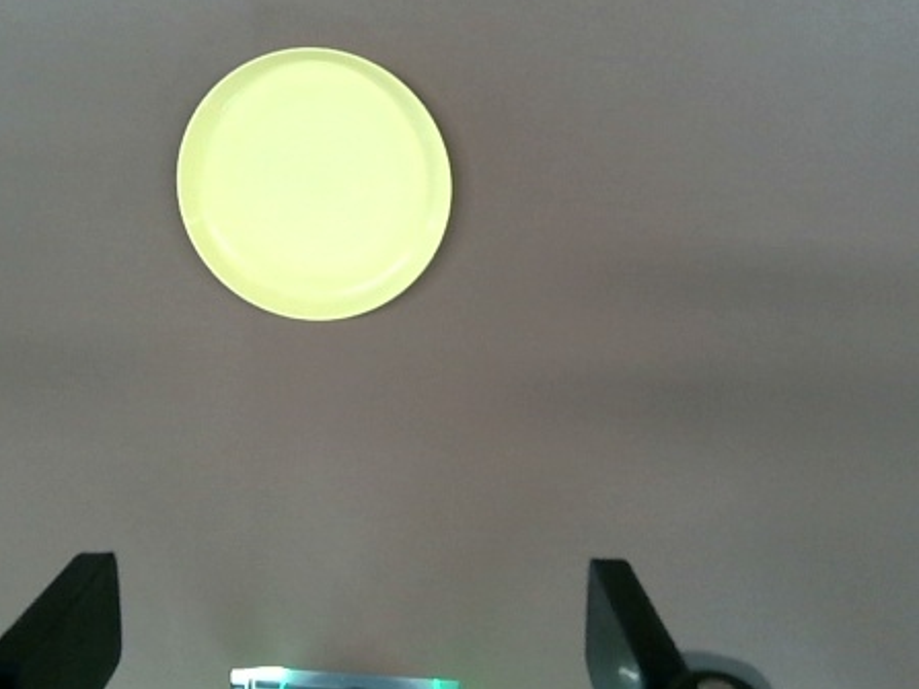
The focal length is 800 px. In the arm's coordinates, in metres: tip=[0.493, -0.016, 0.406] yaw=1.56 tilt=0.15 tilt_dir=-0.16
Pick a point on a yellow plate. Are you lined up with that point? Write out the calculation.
Yellow plate: pixel (311, 167)
Going straight down, the gripper lands at: (406, 219)
Gap right in the picture ≈ -0.064 m
Gap up in the picture ≈ 0.036 m
Picture right, in the arm's axes = (cos(yaw), sin(yaw)) = (cos(1.56), sin(1.56)) = (0.011, 1.000)
Picture up, in the arm's axes = (-sin(yaw), cos(yaw)) = (-1.000, 0.011)
Move = gap right · picture right + gap up · picture up = -0.064 · (0.011, 1.000) + 0.036 · (-1.000, 0.011) = (-0.037, -0.064) m
New position = tip + move = (0.493, -0.016) + (-0.037, -0.064) = (0.456, -0.080) m
Distance to move = √((-0.037)² + (-0.064)²) = 0.074 m
Lined up (within 0.02 m)? 0.074 ≥ 0.02, so no
